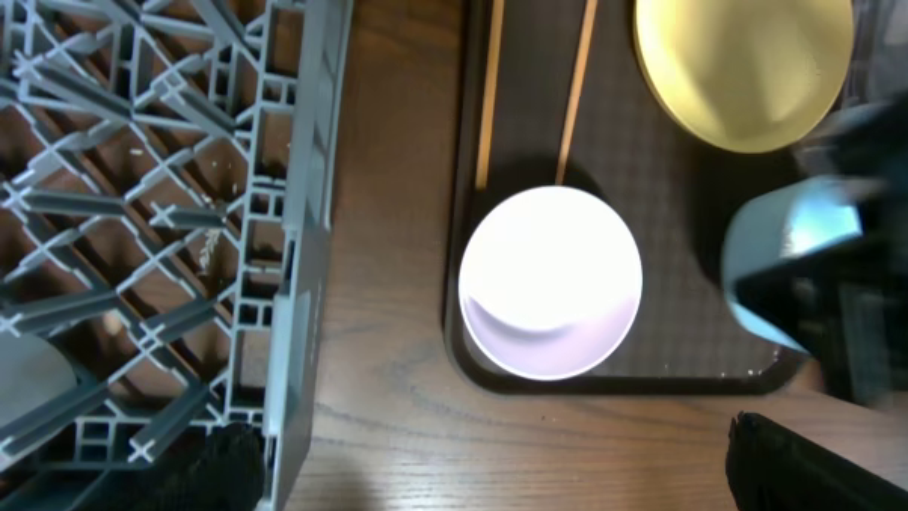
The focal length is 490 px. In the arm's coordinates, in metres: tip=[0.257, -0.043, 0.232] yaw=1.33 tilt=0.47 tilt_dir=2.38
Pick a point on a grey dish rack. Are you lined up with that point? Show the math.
Grey dish rack: pixel (136, 89)
Going straight down, the gripper lands at: (395, 302)
Error right in the picture ≈ -0.144 m
Error up in the picture ≈ 0.124 m
Picture right, in the arm's axes = (cos(yaw), sin(yaw)) = (cos(1.33), sin(1.33)) = (0.238, 0.971)
Picture up, in the arm's axes = (-sin(yaw), cos(yaw)) = (-0.971, 0.238)
Move = error right × picture right + error up × picture up = -0.144 × (0.238, 0.971) + 0.124 × (-0.971, 0.238) = (-0.155, -0.110) m
Goal = tip + move = (0.257, -0.043) + (-0.155, -0.110) = (0.102, -0.153) m
Distance to move = √((-0.155)² + (-0.110)²) = 0.190 m
Lined up (within 0.02 m)? 0.190 ≥ 0.02, so no
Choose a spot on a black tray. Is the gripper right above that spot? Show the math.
Black tray: pixel (674, 183)
Going straight down, the gripper lands at: (395, 302)
Error right in the picture ≈ 0.207 m
Error up in the picture ≈ 0.088 m
Picture right, in the arm's axes = (cos(yaw), sin(yaw)) = (cos(1.33), sin(1.33)) = (0.238, 0.971)
Picture up, in the arm's axes = (-sin(yaw), cos(yaw)) = (-0.971, 0.238)
Move = error right × picture right + error up × picture up = 0.207 × (0.238, 0.971) + 0.088 × (-0.971, 0.238) = (-0.036, 0.222) m
Goal = tip + move = (0.257, -0.043) + (-0.036, 0.222) = (0.221, 0.179) m
Distance to move = √((-0.036)² + 0.222²) = 0.225 m
Lined up (within 0.02 m)? 0.225 ≥ 0.02, so no
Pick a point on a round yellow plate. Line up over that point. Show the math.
Round yellow plate: pixel (742, 59)
Going straight down, the gripper lands at: (395, 302)
Error right in the picture ≈ 0.261 m
Error up in the picture ≈ 0.183 m
Picture right, in the arm's axes = (cos(yaw), sin(yaw)) = (cos(1.33), sin(1.33)) = (0.238, 0.971)
Picture up, in the arm's axes = (-sin(yaw), cos(yaw)) = (-0.971, 0.238)
Move = error right × picture right + error up × picture up = 0.261 × (0.238, 0.971) + 0.183 × (-0.971, 0.238) = (-0.116, 0.297) m
Goal = tip + move = (0.257, -0.043) + (-0.116, 0.297) = (0.141, 0.254) m
Distance to move = √((-0.116)² + 0.297²) = 0.319 m
Lined up to begin with (within 0.02 m)? 0.319 ≥ 0.02, so no
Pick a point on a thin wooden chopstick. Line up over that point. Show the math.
Thin wooden chopstick: pixel (567, 127)
Going straight down, the gripper lands at: (395, 302)
Error right in the picture ≈ 0.118 m
Error up in the picture ≈ 0.123 m
Picture right, in the arm's axes = (cos(yaw), sin(yaw)) = (cos(1.33), sin(1.33)) = (0.238, 0.971)
Picture up, in the arm's axes = (-sin(yaw), cos(yaw)) = (-0.971, 0.238)
Move = error right × picture right + error up × picture up = 0.118 × (0.238, 0.971) + 0.123 × (-0.971, 0.238) = (-0.091, 0.144) m
Goal = tip + move = (0.257, -0.043) + (-0.091, 0.144) = (0.166, 0.101) m
Distance to move = √((-0.091)² + 0.144²) = 0.170 m
Lined up to begin with (within 0.02 m)? 0.170 ≥ 0.02, so no
